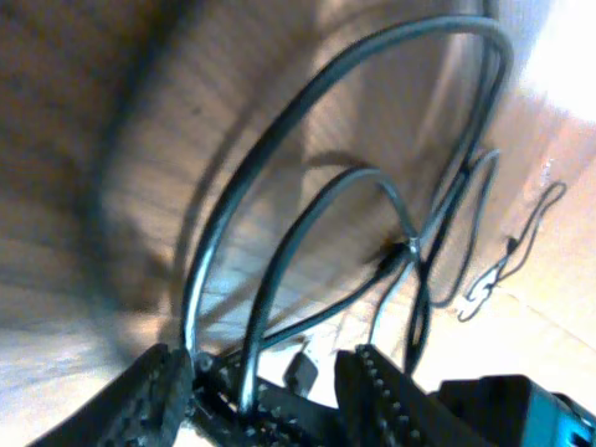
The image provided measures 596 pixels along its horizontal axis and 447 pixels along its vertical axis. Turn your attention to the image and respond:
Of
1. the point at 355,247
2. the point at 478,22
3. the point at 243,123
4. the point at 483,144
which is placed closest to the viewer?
the point at 243,123

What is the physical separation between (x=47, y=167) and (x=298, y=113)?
5.5cm

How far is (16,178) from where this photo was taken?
5.7 centimetres

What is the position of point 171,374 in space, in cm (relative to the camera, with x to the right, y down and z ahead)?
(-2.6, 3.1, 8.1)

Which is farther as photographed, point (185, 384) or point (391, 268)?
point (391, 268)

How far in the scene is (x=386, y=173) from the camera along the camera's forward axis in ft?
0.52

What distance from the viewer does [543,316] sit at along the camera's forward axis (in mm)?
817

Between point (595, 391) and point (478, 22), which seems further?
point (595, 391)

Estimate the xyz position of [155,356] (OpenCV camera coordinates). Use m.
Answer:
(-0.029, 0.027, 0.080)

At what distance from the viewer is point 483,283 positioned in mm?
649

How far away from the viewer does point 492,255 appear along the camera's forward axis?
58.0 centimetres

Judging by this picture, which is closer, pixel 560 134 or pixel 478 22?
pixel 478 22

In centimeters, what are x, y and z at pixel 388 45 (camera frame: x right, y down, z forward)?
(2.3, -4.6, 10.7)

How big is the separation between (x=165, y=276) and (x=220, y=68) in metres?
0.05

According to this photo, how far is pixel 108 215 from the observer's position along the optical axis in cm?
7.4

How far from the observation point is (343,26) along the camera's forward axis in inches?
3.64

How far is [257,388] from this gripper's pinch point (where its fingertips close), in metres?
0.008

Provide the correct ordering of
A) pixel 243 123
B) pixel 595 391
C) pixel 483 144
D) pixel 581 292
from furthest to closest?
pixel 581 292 → pixel 595 391 → pixel 483 144 → pixel 243 123

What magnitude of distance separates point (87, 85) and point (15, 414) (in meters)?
0.08

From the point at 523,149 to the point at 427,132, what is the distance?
0.21 m

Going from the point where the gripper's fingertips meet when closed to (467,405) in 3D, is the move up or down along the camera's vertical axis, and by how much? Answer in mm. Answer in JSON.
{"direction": "down", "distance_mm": 29}

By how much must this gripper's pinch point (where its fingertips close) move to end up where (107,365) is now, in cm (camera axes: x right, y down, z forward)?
(-4.0, 0.3, 0.5)

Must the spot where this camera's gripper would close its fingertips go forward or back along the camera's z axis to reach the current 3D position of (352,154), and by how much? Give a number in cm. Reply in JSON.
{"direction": "forward", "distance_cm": 3.6}

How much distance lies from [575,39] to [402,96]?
190mm

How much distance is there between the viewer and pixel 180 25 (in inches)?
2.49

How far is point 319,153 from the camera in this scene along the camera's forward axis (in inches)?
4.55

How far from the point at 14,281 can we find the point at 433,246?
0.26 meters
